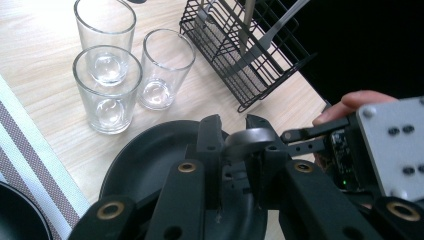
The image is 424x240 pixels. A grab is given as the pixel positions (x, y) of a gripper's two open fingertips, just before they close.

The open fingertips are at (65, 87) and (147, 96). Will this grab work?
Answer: Yes

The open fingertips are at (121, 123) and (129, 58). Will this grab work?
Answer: No

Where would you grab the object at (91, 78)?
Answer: [[65, 84], [148, 87]]

